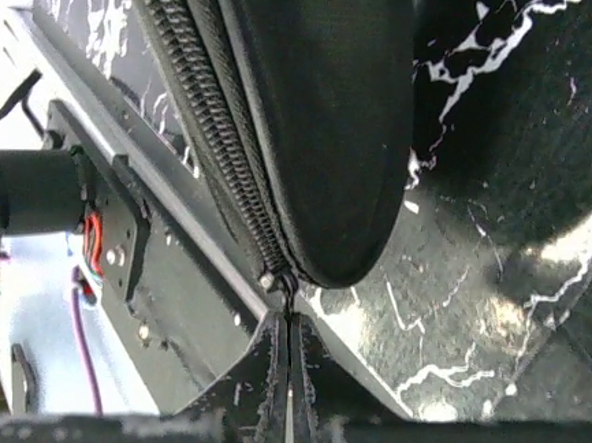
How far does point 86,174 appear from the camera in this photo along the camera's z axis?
15.30 inches

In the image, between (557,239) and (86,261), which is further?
(86,261)

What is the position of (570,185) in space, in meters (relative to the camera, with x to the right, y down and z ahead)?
(0.072, -0.009, 0.140)

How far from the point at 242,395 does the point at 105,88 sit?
34.8 centimetres

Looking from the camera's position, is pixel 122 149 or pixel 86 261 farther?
pixel 86 261

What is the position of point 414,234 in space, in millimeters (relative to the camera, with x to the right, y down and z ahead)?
(40, 5, 181)

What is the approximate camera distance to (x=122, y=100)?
0.368 metres

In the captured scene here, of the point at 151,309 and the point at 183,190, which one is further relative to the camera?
the point at 151,309

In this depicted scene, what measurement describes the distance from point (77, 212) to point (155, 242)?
9.1 cm

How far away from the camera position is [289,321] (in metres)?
0.136

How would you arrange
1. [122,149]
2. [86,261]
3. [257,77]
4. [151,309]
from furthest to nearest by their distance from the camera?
1. [86,261]
2. [122,149]
3. [151,309]
4. [257,77]

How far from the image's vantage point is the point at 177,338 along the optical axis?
320 millimetres

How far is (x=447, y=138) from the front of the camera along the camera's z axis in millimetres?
169

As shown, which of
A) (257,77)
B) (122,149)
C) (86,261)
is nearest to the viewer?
(257,77)

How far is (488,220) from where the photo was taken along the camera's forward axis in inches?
6.27

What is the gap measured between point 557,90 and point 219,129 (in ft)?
0.298

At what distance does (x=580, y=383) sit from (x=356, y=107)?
0.095 m

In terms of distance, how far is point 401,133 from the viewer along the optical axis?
139mm

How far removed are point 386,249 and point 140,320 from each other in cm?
22.5

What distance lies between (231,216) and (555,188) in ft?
0.285

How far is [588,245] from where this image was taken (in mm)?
137

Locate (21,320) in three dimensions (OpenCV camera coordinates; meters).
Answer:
(-0.352, 0.127, 0.675)

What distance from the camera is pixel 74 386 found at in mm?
508
